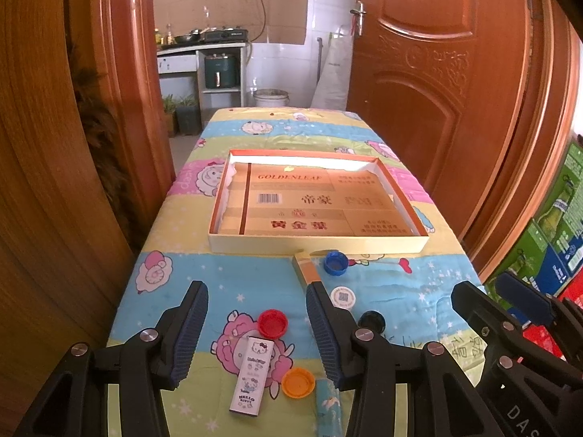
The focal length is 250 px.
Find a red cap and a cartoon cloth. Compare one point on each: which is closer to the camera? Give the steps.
Red cap: at (272, 324), depth ≈ 23.9 cm
Cartoon cloth: at (223, 269), depth ≈ 29.5 cm
Comparison: 23.9 < 29.5
Answer: red cap
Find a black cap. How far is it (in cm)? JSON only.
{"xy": [372, 321], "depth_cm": 23.1}
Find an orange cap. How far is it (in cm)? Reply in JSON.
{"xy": [297, 383], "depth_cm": 19.1}
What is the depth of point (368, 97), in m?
0.952
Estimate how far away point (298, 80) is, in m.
2.017
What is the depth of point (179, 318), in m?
0.085
